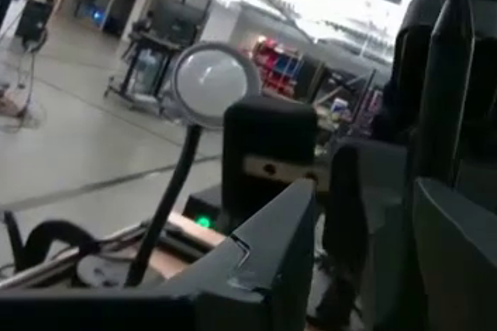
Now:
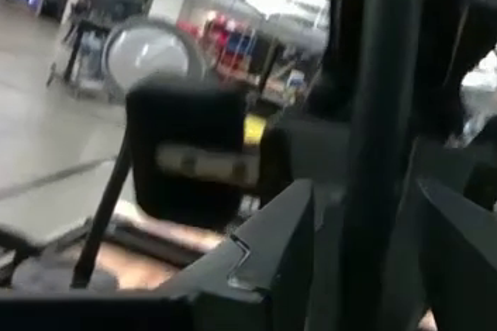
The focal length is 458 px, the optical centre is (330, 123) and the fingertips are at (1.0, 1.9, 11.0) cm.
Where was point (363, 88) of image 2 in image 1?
[422, 118]
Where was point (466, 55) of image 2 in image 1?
out of view
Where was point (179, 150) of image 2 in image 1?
[262, 160]
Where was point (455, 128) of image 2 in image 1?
[495, 154]
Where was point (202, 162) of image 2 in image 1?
[280, 171]
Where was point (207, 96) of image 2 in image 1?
[287, 115]
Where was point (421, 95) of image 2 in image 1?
[468, 126]
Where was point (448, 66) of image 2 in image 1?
[490, 104]
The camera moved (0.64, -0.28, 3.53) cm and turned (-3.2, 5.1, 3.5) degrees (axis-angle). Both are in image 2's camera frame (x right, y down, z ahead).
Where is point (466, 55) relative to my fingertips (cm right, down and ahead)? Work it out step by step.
In image 1: out of view, so can't triangulate
Estimated depth: about 15.9 cm
Right of the camera = (x - centre x) * depth / focal length = (466 - 330) * 15.9 / 458 = 4.7 cm
Down from the camera = (y - centre y) * depth / focal length = (55 - 123) * 15.9 / 458 = -2.4 cm
From the fingertips = (right, down, depth) - fingertips = (4.7, -2.4, 15.9) - (1.0, 1.9, 11.0) = (3.7, -4.3, 4.9) cm
Between the fingers? no
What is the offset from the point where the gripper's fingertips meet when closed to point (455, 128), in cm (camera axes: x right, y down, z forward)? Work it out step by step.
In image 1: (495, 154)
Lens distortion: small
Corrected for the turn = (495, 154) rotated by (3.2, -5.1, -3.5) degrees = (451, 119)
Shift in y = 119 - 128 = -9 px, too small to triangulate
Estimated depth: about 17.2 cm
Right of the camera = (x - centre x) * depth / focal length = (455 - 330) * 17.2 / 458 = 4.7 cm
Down from the camera = (y - centre y) * depth / focal length = (128 - 123) * 17.2 / 458 = 0.2 cm
From the fingertips = (right, down, depth) - fingertips = (4.7, 0.2, 17.2) - (1.0, 1.9, 11.0) = (3.7, -1.7, 6.2) cm
Between the fingers? no
